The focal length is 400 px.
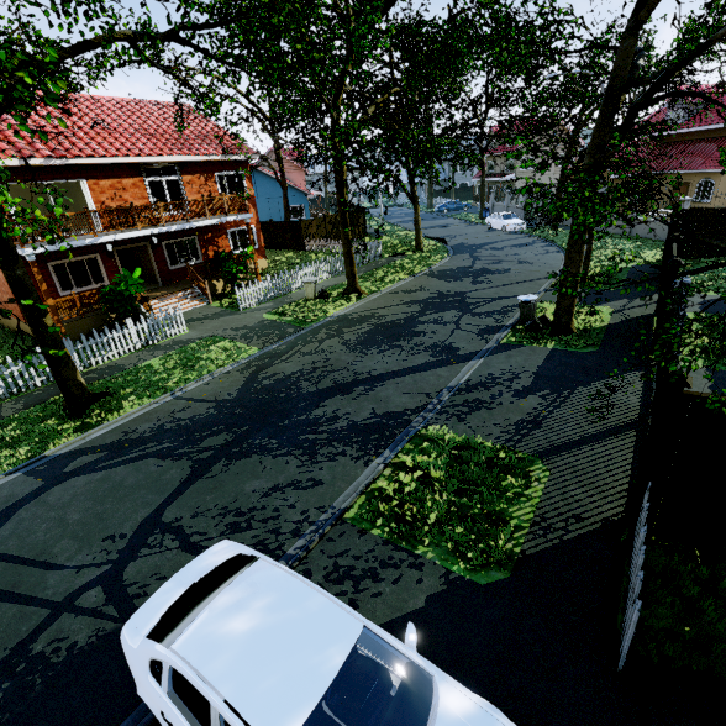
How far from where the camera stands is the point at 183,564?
247 inches

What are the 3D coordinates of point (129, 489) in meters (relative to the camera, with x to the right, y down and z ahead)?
(-4.67, 2.52, 7.97)

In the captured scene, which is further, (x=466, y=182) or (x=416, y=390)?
(x=466, y=182)

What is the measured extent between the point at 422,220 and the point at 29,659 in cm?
4658

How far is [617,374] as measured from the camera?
398 inches

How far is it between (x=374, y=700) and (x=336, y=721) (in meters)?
0.54

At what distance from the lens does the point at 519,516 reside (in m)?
6.40

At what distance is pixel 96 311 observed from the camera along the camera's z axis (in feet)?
55.0

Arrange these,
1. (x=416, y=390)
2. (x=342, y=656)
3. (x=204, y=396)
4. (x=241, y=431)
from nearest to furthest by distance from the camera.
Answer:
1. (x=342, y=656)
2. (x=241, y=431)
3. (x=416, y=390)
4. (x=204, y=396)

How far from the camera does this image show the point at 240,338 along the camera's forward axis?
15.0 m

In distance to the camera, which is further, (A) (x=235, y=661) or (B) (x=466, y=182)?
(B) (x=466, y=182)

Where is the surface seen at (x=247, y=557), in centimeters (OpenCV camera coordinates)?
(-145, 244, 503)

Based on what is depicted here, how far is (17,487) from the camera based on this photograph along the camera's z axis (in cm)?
836

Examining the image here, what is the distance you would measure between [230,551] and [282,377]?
278 inches

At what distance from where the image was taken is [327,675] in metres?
3.40

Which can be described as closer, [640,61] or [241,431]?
[241,431]

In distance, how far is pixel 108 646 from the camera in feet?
17.2

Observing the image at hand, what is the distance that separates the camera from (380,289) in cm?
1986

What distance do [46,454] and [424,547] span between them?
29.3ft

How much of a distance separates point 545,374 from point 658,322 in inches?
127

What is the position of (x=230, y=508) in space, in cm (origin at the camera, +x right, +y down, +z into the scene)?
(-242, 264, 728)

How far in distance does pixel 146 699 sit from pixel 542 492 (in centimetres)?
604

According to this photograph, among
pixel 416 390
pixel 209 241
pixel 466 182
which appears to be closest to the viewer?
pixel 416 390
